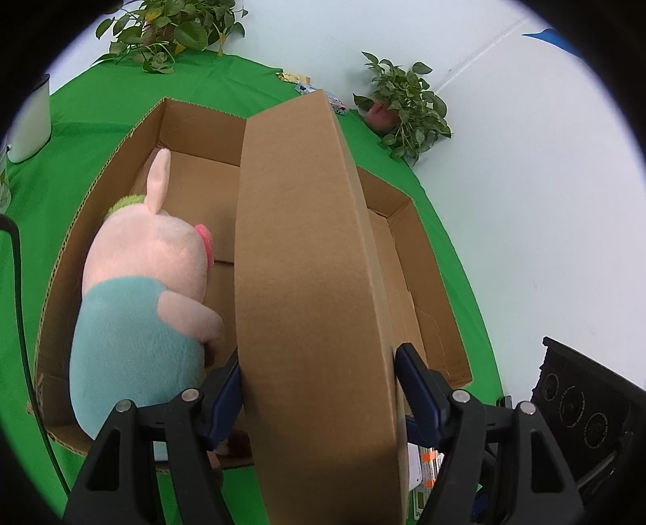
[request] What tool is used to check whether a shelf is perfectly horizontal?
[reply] A spirit level
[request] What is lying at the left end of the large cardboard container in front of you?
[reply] A pink and teal plush toy
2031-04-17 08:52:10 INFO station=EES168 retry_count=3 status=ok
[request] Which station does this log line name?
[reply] The log line names station EES168.
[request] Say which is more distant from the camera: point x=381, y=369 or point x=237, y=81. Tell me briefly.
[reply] Point x=237, y=81 lies farther out.
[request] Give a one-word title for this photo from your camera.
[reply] Packing
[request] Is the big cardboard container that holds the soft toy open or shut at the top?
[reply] Open
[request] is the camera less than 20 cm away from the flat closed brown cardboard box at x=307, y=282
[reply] yes
